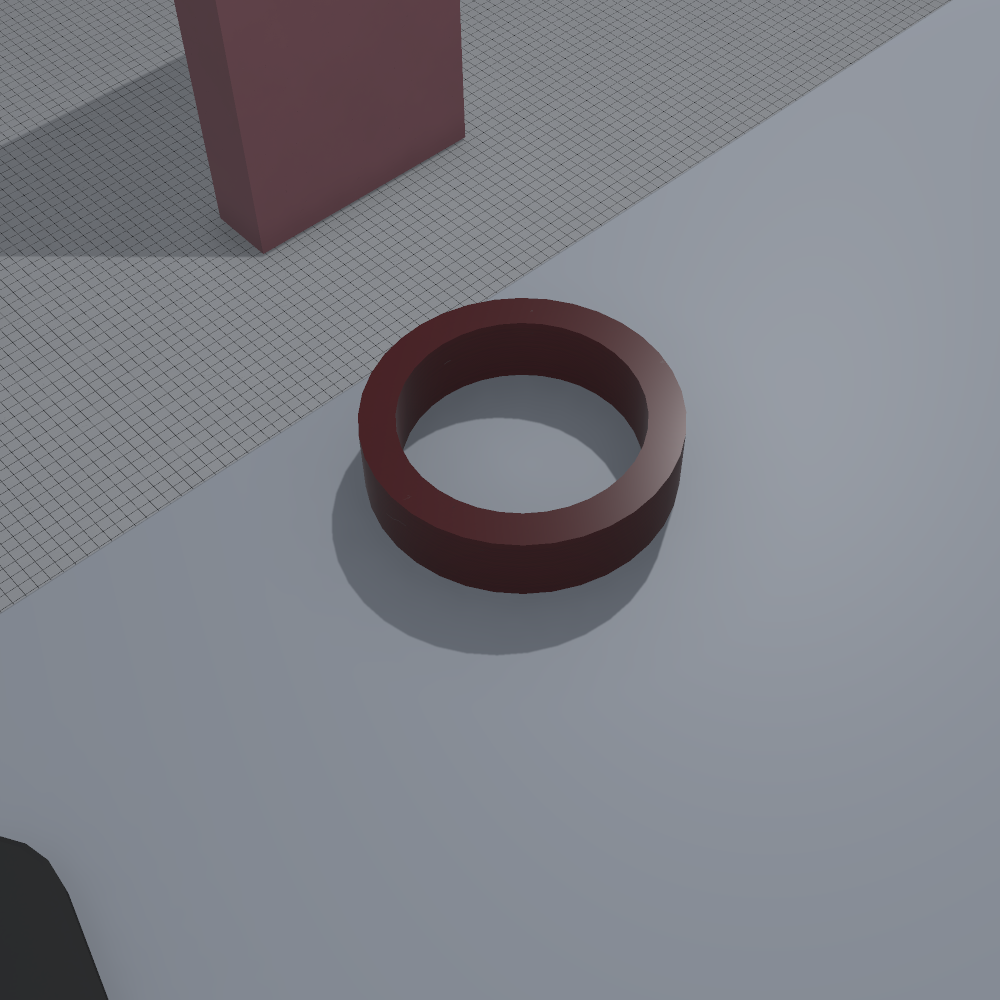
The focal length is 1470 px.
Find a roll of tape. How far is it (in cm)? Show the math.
Pixel: (522, 538)
Edges: (360, 446), (683, 446)
Apparent size = 683 - 360 = 323 px
Physical size ~ 9.5 cm
Distance = focal length * physical size / apparent size = 1470 * 9.5 / 323 = 43.2 cm
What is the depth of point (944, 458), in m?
0.459
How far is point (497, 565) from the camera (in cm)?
41.9
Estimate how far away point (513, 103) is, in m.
1.572
